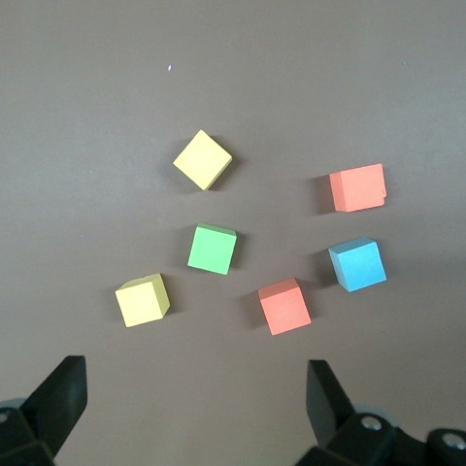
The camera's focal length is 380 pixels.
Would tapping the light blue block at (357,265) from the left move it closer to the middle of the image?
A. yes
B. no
B
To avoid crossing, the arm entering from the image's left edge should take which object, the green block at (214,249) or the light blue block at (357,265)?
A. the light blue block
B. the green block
B
